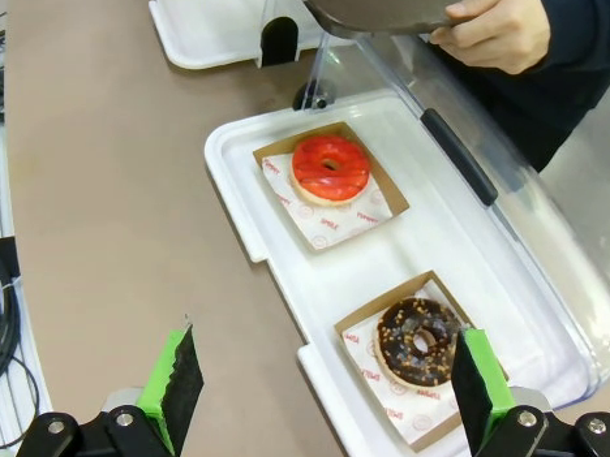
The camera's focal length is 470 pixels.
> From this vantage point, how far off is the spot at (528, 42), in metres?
Looks like 0.373 m.
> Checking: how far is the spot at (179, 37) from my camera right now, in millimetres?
It's about 644 mm away.
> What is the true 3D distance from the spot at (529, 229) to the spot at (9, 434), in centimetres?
About 70.1 cm, straight-line.
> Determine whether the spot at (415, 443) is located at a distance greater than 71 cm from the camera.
no
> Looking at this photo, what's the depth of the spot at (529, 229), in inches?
Depth: 21.0 in.
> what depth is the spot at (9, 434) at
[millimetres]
Looks like 477 mm.
